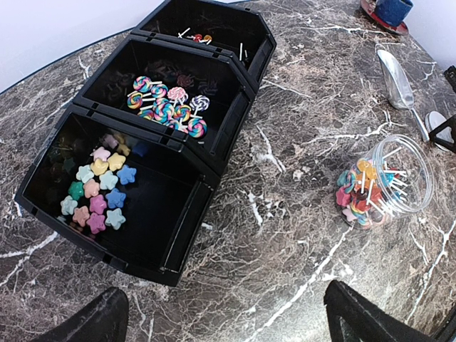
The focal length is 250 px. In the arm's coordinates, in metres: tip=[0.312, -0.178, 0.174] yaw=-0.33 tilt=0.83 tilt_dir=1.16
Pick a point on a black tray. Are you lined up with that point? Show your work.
Black tray: pixel (169, 195)
Going straight down, the gripper lands at: (213, 283)
Offset right in the image ≈ -0.049 m
Offset up in the image ≈ 0.096 m
Image right, in the arm's axes = (cos(yaw), sin(yaw)) = (cos(-0.33), sin(-0.33)) = (0.946, -0.324)
Image up, in the arm's axes = (-sin(yaw), cos(yaw)) = (0.324, 0.946)
Move = offset right × image right + offset up × image up = -0.049 × (0.946, -0.324) + 0.096 × (0.324, 0.946) = (-0.015, 0.107) m
New position = tip + move = (0.312, -0.178) + (-0.015, 0.107) = (0.297, -0.071) m
Distance to move = √((-0.015)² + 0.107²) = 0.108 m
Lined up (within 0.02 m)? 0.108 ≥ 0.02, so no
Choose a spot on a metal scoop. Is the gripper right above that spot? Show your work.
Metal scoop: pixel (397, 85)
Going straight down, the gripper lands at: (213, 283)
Offset right in the image ≈ 0.298 m
Offset up in the image ≈ 0.264 m
Image right, in the arm's axes = (cos(yaw), sin(yaw)) = (cos(-0.33), sin(-0.33)) = (0.946, -0.324)
Image up, in the arm's axes = (-sin(yaw), cos(yaw)) = (0.324, 0.946)
Move = offset right × image right + offset up × image up = 0.298 × (0.946, -0.324) + 0.264 × (0.324, 0.946) = (0.367, 0.153) m
New position = tip + move = (0.312, -0.178) + (0.367, 0.153) = (0.679, -0.025) m
Distance to move = √(0.367² + 0.153²) = 0.398 m
Lined up (within 0.02 m)? 0.398 ≥ 0.02, so no
